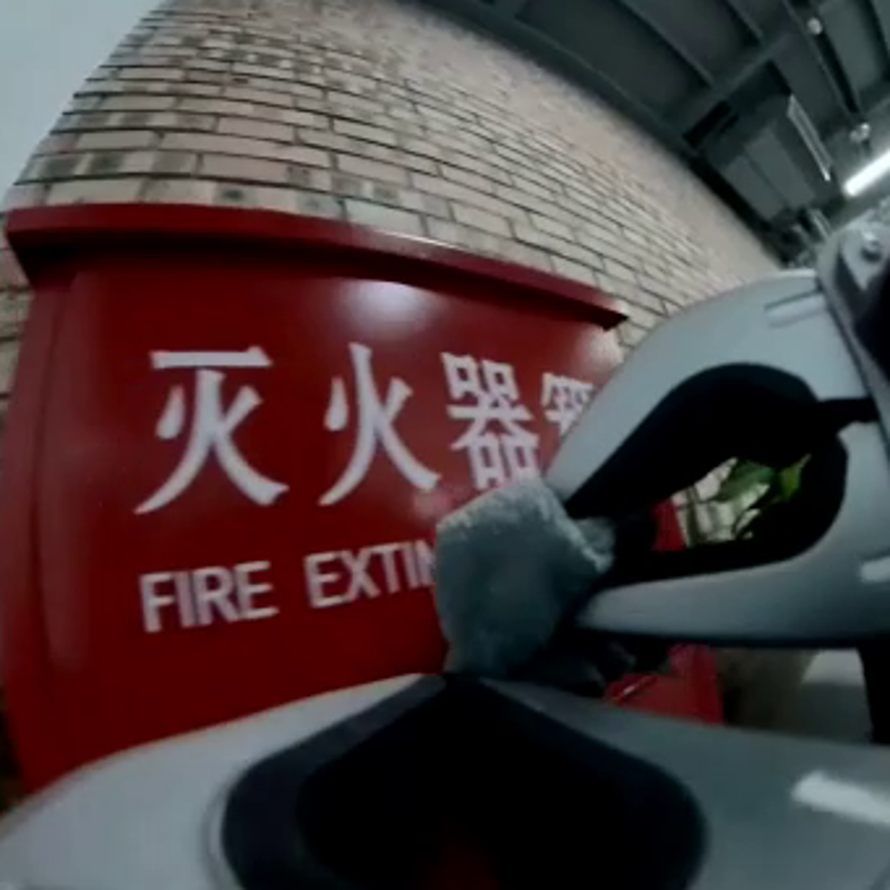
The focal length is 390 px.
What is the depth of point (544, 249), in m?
0.631
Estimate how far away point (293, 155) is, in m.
0.449
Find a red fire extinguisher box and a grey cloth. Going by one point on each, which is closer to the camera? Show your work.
Red fire extinguisher box: at (254, 405), depth ≈ 13.5 cm
Grey cloth: at (515, 565), depth ≈ 9.6 cm
Compare the depths: 9.6 < 13.5
Closer to the camera: grey cloth
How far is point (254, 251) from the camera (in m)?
0.150
